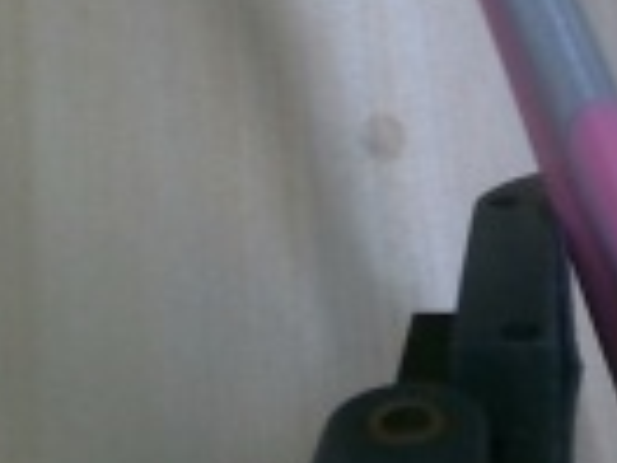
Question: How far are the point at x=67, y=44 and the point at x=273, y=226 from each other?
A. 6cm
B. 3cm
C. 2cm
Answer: B

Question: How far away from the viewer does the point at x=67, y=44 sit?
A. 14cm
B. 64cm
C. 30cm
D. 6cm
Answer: A

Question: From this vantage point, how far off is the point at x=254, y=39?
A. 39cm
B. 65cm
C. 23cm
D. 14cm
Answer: D

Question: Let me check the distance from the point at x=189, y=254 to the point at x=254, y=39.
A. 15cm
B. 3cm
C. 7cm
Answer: B

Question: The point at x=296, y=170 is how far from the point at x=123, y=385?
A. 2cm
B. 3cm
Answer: B

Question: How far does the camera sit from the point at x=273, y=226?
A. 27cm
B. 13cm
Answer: B

